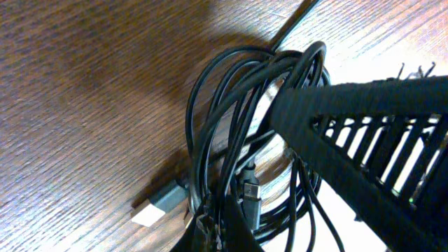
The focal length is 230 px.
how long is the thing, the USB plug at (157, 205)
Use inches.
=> approx. 1 in
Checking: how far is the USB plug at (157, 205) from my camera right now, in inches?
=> approx. 4 in
